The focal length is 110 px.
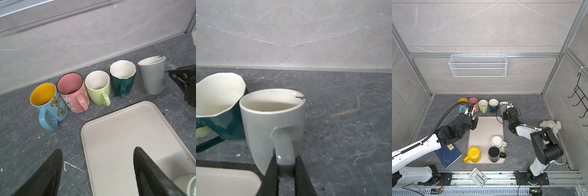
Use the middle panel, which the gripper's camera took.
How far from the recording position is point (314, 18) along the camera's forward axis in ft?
0.99

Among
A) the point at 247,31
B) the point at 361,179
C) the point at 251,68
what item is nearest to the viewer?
the point at 361,179

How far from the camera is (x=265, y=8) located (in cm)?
28.6

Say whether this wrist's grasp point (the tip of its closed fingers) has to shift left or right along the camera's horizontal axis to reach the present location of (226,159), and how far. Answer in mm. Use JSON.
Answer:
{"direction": "left", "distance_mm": 124}

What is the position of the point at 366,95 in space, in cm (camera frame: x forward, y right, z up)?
(31.8, 20.1, 0.5)

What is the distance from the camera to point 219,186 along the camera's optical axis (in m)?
0.18

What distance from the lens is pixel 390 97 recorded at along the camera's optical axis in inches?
12.44

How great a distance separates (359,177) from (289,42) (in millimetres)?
350

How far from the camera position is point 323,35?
0.33m

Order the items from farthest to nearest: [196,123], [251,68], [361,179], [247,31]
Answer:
[251,68] → [247,31] → [361,179] → [196,123]

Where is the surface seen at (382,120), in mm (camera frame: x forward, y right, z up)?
(270, 207, -50)

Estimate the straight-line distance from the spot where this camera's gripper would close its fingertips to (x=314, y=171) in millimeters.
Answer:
133

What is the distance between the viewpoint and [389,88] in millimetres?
340

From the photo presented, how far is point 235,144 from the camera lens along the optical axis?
0.720 ft

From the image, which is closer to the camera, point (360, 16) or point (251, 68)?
point (360, 16)

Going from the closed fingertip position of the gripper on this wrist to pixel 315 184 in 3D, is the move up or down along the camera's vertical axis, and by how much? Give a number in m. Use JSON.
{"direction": "down", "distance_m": 0.086}

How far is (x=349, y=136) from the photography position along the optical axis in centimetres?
24.3

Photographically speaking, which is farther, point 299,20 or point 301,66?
point 301,66

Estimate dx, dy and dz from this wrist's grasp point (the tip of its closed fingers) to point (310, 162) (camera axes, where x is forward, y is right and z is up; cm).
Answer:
(11.3, 3.5, -6.2)

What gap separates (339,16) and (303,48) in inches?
4.72

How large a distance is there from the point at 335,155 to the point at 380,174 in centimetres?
7.7

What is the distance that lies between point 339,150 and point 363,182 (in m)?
0.06

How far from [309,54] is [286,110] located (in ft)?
1.03

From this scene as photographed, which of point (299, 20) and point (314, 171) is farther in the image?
point (299, 20)

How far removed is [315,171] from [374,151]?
0.415 ft

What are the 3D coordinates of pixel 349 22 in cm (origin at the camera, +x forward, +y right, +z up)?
(30.6, 15.0, 19.1)

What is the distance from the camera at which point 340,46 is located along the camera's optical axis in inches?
13.77
